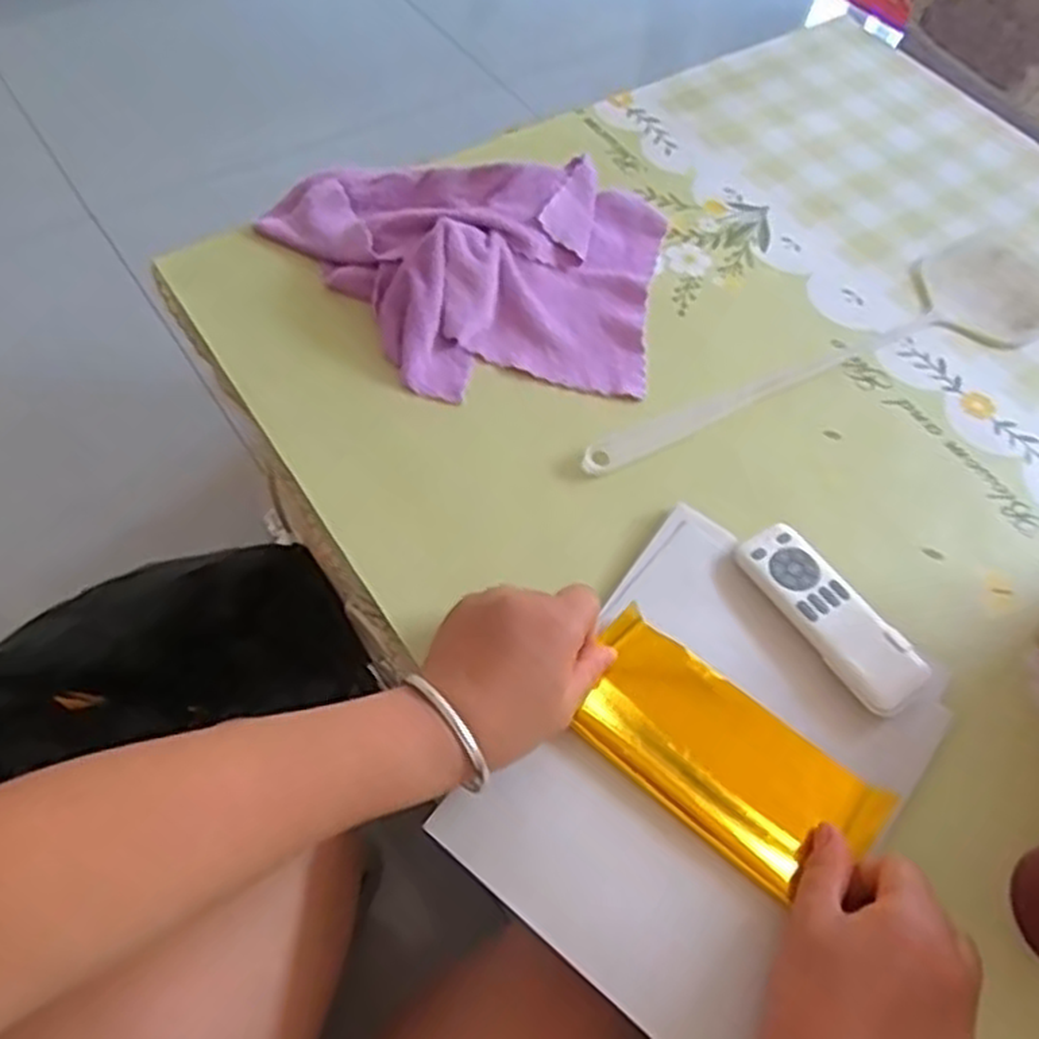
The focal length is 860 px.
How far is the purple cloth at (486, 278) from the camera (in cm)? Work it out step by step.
Edges: (254, 227), (666, 222)
Physical span ≈ 30.7 cm
Span in the image = √((666 − 254)² + (227 − 222)²) = 412 px
Distance from the camera = focal length × physical span / span in the image = 860 × 30.7 / 412 = 64.1 cm
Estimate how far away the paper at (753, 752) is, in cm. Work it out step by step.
Edges: (599, 636), (877, 837)
Physical span ≈ 18.6 cm
Span in the image = √((877 − 599)² + (837 − 636)²) = 343 px
Distance from the camera = focal length × physical span / span in the image = 860 × 18.6 / 343 = 46.6 cm
